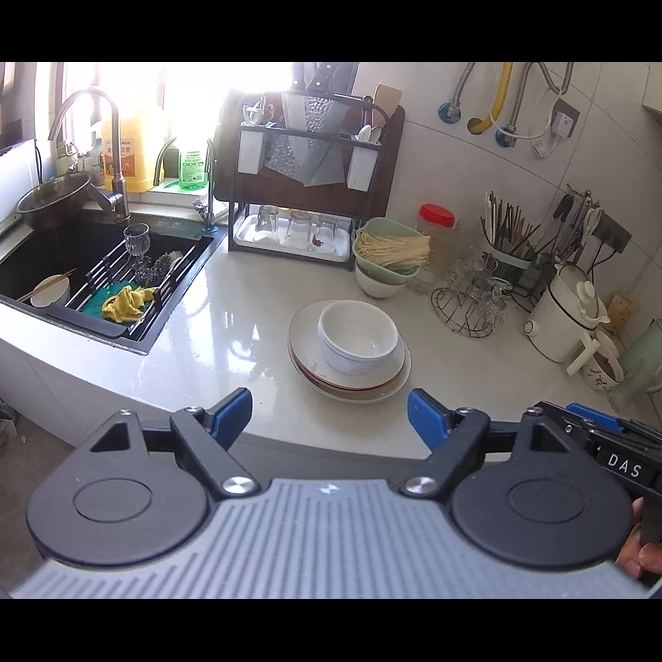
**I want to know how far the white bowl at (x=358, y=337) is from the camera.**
Estimated at 20.1 in.

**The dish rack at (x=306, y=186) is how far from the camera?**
About 24.1 in.

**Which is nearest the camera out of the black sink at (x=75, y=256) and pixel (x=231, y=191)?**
I'd say pixel (x=231, y=191).

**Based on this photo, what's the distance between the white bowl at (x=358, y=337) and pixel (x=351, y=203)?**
It's about 12.8 in.

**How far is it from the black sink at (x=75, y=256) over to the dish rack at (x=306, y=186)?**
roughly 32.1 in

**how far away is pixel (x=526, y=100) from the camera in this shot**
19.6 in or so.

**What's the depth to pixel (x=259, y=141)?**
Somewhere near 20.6 in.

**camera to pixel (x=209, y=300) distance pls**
22.1 in from the camera.

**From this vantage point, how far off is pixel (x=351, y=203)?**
26.0 in, roughly.

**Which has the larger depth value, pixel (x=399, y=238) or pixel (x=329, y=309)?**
Pixel (x=399, y=238) is further away.

